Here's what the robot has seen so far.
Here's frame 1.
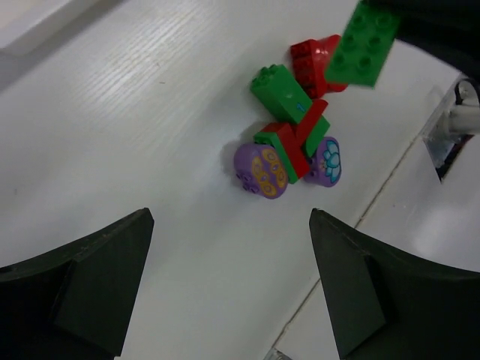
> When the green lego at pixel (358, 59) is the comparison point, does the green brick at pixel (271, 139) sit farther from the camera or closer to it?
farther
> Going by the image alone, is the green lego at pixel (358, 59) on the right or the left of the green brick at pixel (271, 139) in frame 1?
right
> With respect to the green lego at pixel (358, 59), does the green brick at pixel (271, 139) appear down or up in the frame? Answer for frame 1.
down
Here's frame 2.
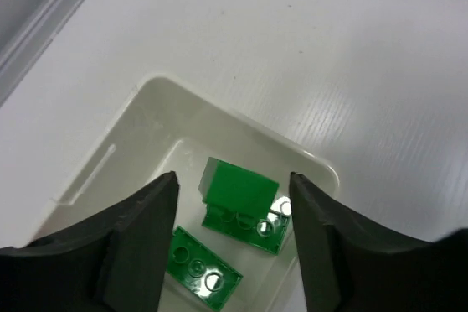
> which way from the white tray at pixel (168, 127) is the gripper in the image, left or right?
right
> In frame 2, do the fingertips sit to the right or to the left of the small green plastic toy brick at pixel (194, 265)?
right
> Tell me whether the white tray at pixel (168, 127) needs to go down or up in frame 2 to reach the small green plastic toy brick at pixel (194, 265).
down
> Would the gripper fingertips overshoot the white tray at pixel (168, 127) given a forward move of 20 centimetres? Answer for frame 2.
yes
